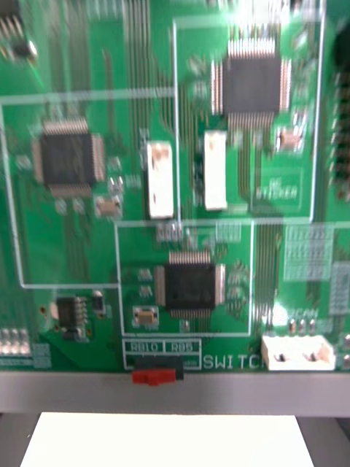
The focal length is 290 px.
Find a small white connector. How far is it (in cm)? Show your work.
Pixel: (300, 353)
Opposite edges: (262, 353), (334, 353)
Size in the image = 334 - 262 = 72 px
True size ≈ 1.3 cm
Distance = focal length * true size / size in the image = 290 * 1.3 / 72 = 5.2 cm
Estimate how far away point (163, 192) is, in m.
0.052
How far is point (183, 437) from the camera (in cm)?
23.6
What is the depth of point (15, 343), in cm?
6.2
